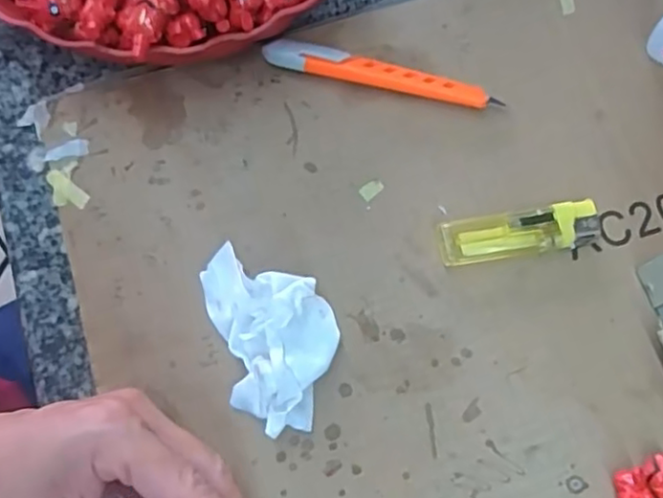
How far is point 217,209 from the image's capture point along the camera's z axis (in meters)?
0.338

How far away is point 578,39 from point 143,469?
1.038 ft

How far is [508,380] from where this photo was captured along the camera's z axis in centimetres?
31.7

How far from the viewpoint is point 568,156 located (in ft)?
1.149

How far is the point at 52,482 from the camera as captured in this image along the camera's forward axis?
0.767 feet

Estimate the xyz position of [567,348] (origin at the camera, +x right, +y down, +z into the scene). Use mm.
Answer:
(115, 48, 321)

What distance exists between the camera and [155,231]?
334 millimetres

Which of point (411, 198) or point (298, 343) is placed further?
point (411, 198)

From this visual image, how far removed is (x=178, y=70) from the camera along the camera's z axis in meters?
0.358

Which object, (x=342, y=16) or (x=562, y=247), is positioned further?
(x=342, y=16)

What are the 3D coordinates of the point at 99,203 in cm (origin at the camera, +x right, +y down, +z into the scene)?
(-12.1, -2.4, 33.7)

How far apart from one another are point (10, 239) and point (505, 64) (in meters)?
0.283

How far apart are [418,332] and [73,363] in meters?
0.170

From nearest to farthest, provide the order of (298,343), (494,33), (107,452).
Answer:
(107,452) → (298,343) → (494,33)

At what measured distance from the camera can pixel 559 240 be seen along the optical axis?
0.328m

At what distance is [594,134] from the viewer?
35.5cm

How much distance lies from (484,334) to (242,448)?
12.8cm

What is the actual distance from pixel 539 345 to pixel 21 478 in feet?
0.760

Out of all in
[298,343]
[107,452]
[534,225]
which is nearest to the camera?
[107,452]

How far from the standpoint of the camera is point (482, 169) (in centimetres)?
34.4

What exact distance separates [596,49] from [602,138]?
0.179 ft

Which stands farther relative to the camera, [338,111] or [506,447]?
[338,111]

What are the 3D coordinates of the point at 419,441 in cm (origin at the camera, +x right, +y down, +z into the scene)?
(4.1, 8.9, 30.7)
